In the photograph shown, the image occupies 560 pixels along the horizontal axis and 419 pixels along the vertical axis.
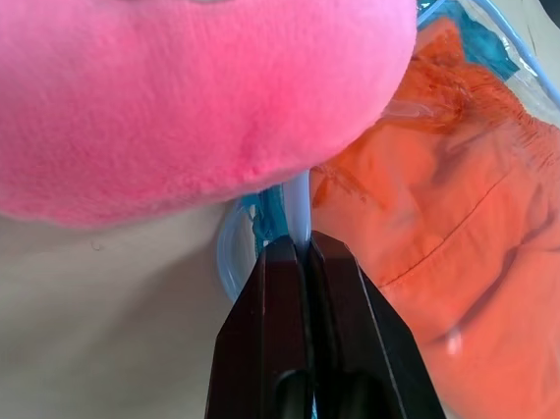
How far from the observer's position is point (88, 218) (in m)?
0.064

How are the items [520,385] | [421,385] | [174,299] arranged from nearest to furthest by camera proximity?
1. [421,385]
2. [174,299]
3. [520,385]

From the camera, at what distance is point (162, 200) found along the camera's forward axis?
0.208 feet

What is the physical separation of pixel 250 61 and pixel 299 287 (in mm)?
39

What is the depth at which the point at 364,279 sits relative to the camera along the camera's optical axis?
72 mm

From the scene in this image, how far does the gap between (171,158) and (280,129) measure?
0.059ft

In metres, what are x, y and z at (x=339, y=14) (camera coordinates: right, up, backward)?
(0.010, 0.032, -0.064)

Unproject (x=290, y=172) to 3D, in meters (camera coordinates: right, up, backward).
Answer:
(0.002, 0.006, -0.067)

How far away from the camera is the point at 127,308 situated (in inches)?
3.87

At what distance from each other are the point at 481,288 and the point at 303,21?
0.408 ft

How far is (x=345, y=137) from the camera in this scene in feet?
0.222

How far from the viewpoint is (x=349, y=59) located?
0.065 meters

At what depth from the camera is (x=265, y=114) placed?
64mm

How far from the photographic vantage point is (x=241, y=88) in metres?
0.063

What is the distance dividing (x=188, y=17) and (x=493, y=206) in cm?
14.6

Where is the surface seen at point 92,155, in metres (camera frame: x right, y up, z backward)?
(-0.028, 0.008, -0.058)

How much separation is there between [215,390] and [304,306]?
0.019 m

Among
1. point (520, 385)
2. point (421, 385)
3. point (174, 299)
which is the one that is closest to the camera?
point (421, 385)

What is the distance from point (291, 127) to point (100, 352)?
0.071 meters

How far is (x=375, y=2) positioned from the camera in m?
0.066

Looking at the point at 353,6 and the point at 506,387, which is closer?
the point at 353,6

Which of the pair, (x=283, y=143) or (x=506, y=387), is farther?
(x=506, y=387)

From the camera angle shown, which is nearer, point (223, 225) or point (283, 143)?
point (283, 143)
